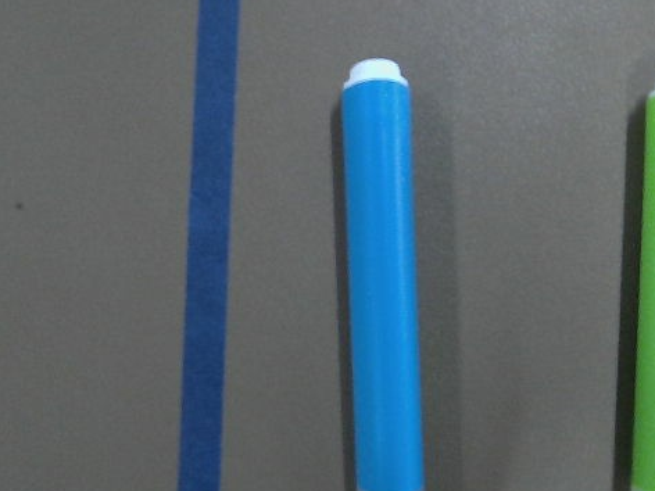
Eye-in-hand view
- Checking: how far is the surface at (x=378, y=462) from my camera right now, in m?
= 0.141
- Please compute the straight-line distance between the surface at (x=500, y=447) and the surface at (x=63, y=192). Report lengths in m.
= 0.123
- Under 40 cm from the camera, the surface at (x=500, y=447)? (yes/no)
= Yes
